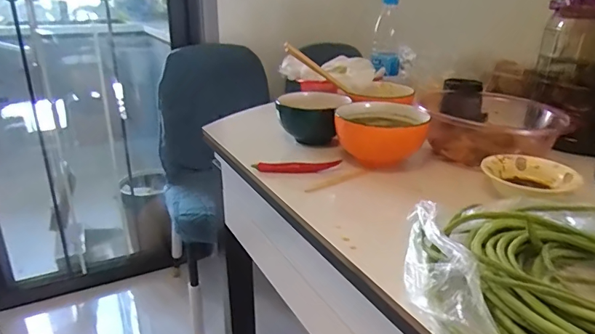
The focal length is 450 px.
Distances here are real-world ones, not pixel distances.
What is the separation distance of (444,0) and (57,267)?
1.58 metres

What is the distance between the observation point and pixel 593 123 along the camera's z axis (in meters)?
0.66

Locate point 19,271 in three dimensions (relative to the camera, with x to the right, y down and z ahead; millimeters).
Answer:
(-956, 359, 1531)

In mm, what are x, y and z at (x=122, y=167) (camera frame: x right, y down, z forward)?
(-787, 2, 2005)

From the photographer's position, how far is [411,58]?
0.85 meters

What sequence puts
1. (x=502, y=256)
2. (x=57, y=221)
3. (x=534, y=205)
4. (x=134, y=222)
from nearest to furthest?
(x=502, y=256)
(x=534, y=205)
(x=57, y=221)
(x=134, y=222)

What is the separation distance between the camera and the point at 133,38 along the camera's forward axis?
6.733 feet

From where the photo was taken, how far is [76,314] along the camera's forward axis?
1566 mm

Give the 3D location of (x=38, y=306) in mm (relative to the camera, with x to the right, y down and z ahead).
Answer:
(-878, 472, 1509)

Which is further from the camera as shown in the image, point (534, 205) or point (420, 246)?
point (534, 205)

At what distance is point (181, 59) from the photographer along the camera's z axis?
4.395 ft

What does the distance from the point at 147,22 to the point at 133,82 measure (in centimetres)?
38.7

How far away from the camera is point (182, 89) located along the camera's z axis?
4.519 feet

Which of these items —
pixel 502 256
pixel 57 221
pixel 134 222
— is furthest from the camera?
pixel 134 222

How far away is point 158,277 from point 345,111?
4.078ft

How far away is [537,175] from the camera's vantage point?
57.1 cm

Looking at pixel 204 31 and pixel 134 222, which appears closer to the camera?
pixel 204 31

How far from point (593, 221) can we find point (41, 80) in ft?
5.46

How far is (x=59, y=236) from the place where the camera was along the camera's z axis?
1563mm

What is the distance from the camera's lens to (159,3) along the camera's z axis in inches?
89.35

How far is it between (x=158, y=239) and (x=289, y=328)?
67.1cm

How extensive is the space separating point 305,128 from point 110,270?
121.0 cm
